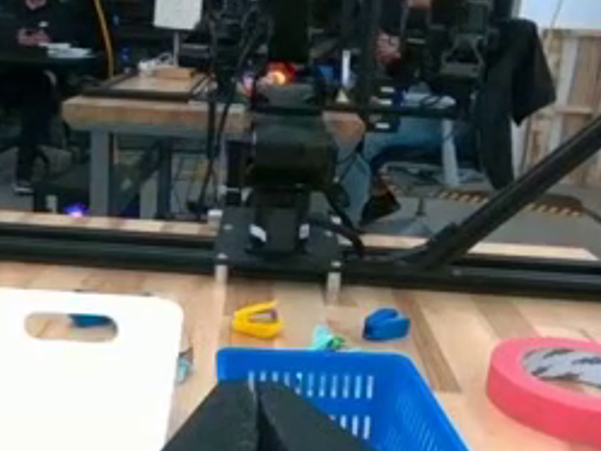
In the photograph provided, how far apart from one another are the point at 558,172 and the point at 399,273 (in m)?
0.170

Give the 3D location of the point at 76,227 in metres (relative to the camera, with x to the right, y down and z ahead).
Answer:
(-0.245, 0.003, 0.830)

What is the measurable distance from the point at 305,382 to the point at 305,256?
30.6cm

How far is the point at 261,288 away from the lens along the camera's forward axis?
752 millimetres

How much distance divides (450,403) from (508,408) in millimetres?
37

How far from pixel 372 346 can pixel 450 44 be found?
6.186 ft

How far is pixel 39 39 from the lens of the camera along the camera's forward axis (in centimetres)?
344.9

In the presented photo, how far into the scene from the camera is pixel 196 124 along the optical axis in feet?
6.502

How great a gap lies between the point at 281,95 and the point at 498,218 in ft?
0.771

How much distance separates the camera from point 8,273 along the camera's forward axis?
0.723 meters

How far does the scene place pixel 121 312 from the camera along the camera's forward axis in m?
0.462

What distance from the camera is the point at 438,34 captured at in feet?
7.877

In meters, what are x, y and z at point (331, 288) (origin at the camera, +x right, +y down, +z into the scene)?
(0.027, 0.060, 0.749)

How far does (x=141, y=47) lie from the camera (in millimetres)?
3577

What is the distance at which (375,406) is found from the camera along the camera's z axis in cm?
47.5

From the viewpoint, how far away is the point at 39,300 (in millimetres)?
458

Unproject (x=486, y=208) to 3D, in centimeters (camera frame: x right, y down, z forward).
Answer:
(17.2, -1.4, 77.7)
